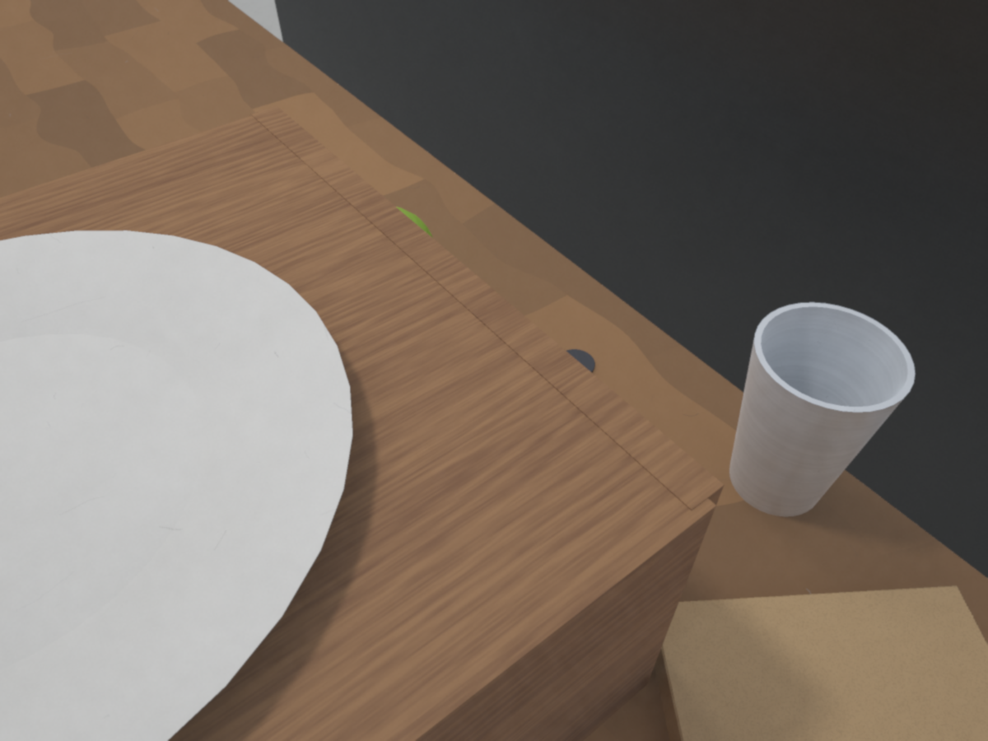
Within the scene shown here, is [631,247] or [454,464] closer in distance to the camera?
[454,464]

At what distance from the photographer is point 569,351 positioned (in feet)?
1.613

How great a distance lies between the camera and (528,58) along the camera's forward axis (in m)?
0.903

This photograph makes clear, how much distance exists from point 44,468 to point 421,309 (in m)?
0.142

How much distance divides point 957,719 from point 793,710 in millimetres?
68

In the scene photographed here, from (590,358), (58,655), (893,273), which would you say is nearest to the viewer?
(58,655)

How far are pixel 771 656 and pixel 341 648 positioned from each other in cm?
21.5

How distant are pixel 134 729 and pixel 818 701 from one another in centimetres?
27.1

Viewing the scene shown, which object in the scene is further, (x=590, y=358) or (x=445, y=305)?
(x=590, y=358)

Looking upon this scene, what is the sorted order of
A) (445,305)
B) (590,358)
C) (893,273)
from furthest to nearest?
(893,273), (590,358), (445,305)

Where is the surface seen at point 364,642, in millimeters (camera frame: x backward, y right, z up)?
(-207, -36, -75)

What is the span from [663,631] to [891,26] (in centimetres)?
49.0

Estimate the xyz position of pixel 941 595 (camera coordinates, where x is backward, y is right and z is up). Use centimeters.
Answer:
(-35.2, 21.1, -10.6)

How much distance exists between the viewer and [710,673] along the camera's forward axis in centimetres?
32.8

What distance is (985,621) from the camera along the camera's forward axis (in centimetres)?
36.7

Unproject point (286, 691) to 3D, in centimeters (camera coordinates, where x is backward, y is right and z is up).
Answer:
(-19.8, -5.5, -8.5)

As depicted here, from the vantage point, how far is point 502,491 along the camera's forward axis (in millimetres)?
241

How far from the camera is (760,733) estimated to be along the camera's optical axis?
311 millimetres

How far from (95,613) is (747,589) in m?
0.296

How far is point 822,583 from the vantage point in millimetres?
380

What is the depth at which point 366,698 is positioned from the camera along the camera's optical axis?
197mm

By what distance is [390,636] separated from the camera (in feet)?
0.682

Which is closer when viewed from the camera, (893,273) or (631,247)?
(893,273)
